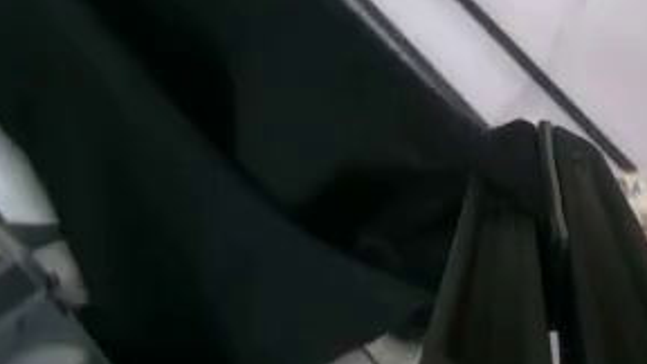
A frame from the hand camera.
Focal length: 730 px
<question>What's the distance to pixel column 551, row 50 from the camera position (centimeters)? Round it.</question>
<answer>Approximately 121 centimeters.</answer>
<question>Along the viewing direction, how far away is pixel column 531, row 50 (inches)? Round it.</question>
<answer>48 inches from the camera.</answer>
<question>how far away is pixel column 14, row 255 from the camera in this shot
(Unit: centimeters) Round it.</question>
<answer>Roughly 57 centimeters.</answer>
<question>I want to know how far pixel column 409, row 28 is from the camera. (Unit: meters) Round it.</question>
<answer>About 1.21 meters from the camera.</answer>
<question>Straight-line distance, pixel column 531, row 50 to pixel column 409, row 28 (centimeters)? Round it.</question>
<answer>~21 centimeters</answer>
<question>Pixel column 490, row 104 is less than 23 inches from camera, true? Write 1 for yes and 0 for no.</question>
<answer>0</answer>
